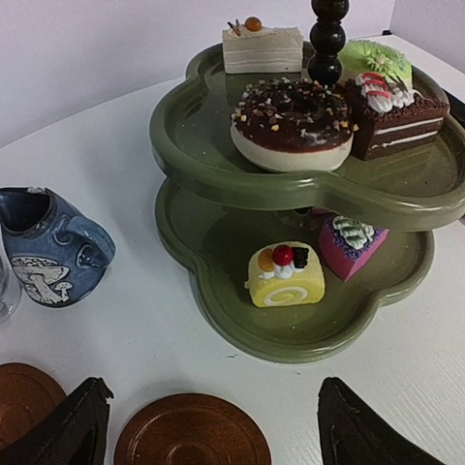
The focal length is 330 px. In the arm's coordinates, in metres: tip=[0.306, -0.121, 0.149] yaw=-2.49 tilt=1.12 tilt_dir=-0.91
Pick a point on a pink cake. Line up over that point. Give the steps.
Pink cake: at (348, 241)
Where the gripper would land: (221, 429)
Offset right in the picture: about 0.107 m
Offset up in the picture: about 0.136 m
Picture right, in the arm's axes = (cos(yaw), sin(yaw)) = (cos(-2.49), sin(-2.49)) = (-0.795, -0.606)
Picture up, in the arm's axes = (-sin(yaw), cos(yaw)) = (0.606, -0.795)
Move = offset right * picture right + offset up * picture up = 0.107 * (-0.795, -0.606) + 0.136 * (0.606, -0.795) = (-0.003, -0.173) m
New position = tip + move = (0.306, -0.121) + (-0.003, -0.173) = (0.303, -0.294) m
Distance to move = sqrt((-0.003)^2 + (-0.173)^2) = 0.173 m
Lined up to begin with (within 0.02 m)? 0.173 >= 0.02, so no
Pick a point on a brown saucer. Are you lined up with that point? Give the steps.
Brown saucer: at (182, 428)
Where the gripper would land: (221, 429)
Offset right in the picture: about -0.026 m
Offset up in the picture: about 0.000 m
Picture right, in the arm's axes = (cos(yaw), sin(yaw)) = (cos(-2.49), sin(-2.49)) = (-0.795, -0.606)
Picture up, in the arm's axes = (-sin(yaw), cos(yaw)) = (0.606, -0.795)
Move = offset right * picture right + offset up * picture up = -0.026 * (-0.795, -0.606) + 0.000 * (0.606, -0.795) = (0.021, 0.016) m
New position = tip + move = (0.306, -0.121) + (0.021, 0.016) = (0.327, -0.105) m
Distance to move = sqrt(0.021^2 + 0.016^2) = 0.026 m
Lined up (within 0.02 m)? 0.026 >= 0.02, so no
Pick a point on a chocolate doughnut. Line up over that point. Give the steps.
Chocolate doughnut: at (293, 126)
Where the gripper would land: (221, 429)
Offset right in the picture: about 0.039 m
Offset up in the picture: about 0.115 m
Picture right, in the arm's axes = (cos(yaw), sin(yaw)) = (cos(-2.49), sin(-2.49)) = (-0.795, -0.606)
Picture up, in the arm's axes = (-sin(yaw), cos(yaw)) = (0.606, -0.795)
Move = offset right * picture right + offset up * picture up = 0.039 * (-0.795, -0.606) + 0.115 * (0.606, -0.795) = (0.039, -0.115) m
New position = tip + move = (0.306, -0.121) + (0.039, -0.115) = (0.345, -0.236) m
Distance to move = sqrt(0.039^2 + (-0.115)^2) = 0.121 m
Lined up to begin with (within 0.02 m)? 0.121 >= 0.02, so no
